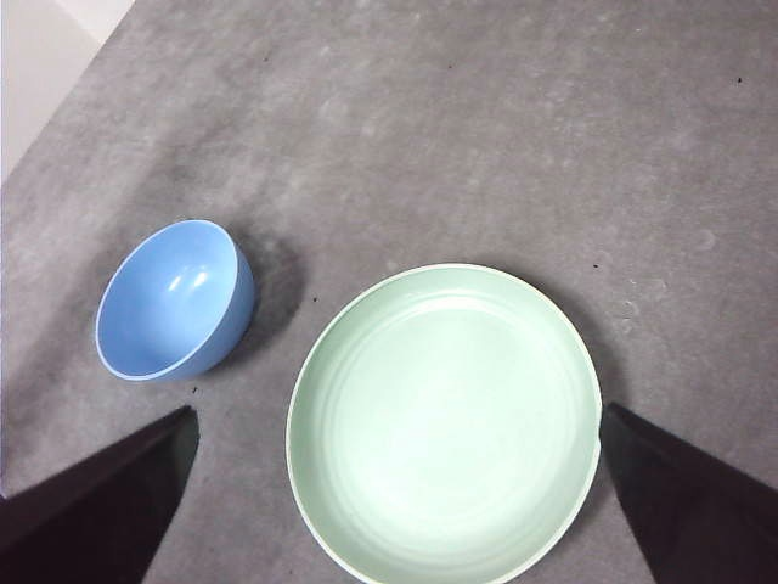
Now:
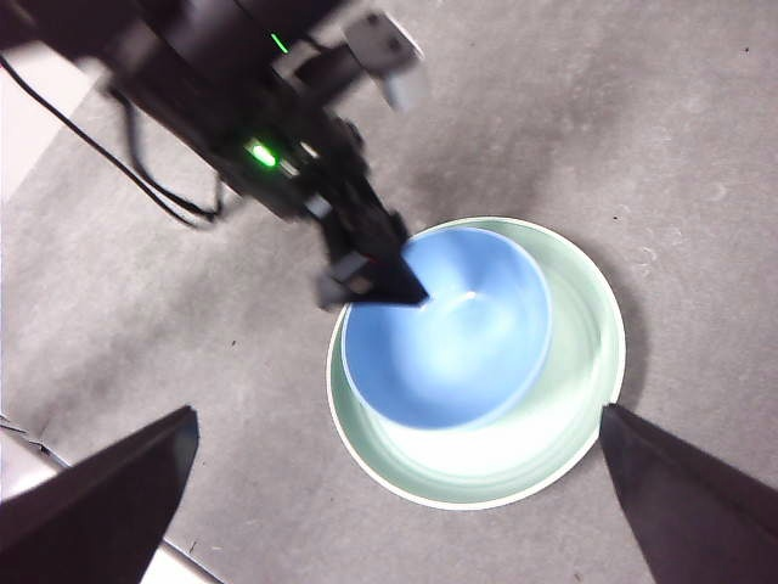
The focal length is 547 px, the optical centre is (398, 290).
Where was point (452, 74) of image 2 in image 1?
[428, 99]
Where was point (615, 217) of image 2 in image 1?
[596, 265]
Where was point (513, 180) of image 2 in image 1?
[489, 219]
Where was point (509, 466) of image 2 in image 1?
[479, 544]
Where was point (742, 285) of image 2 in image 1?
[731, 348]
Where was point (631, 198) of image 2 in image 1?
[613, 245]
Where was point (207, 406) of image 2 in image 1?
hidden
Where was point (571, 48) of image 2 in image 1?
[553, 73]
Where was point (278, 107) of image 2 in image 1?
moved
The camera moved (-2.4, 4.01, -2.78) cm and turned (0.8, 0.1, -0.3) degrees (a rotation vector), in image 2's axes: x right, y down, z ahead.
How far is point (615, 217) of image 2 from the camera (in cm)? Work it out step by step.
Same point in image 1: (596, 265)
Lens distortion: small
Corrected for the turn = (596, 265) rotated by (-0.8, -0.1, 0.3) degrees = (595, 274)
Shift in y = 274 - 217 = 57 px
Pixels from centre = 274 - 290 = -16 px
Depth = (focal length * move down - pixels from centre * move ahead) / shift = (547 * 4.01 - (-16) * (-2.78)) / 57 = (2193.47 - 44.48) / 57 = 2148.99 / 57 = 37.7 cm
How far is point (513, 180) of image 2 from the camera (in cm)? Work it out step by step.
Same point in image 1: (489, 219)
Lens distortion: small
Corrected for the turn = (489, 219) rotated by (-0.8, -0.1, 0.3) degrees = (488, 227)
Shift in y = 227 - 180 = 47 px
Pixels from centre = 227 - 290 = -63 px
Depth = (focal length * move down - pixels from centre * move ahead) / shift = (547 * 4.01 - (-63) * (-2.78)) / 47 = (2193.47 - 175.14) / 47 = 2018.33 / 47 = 42.9 cm
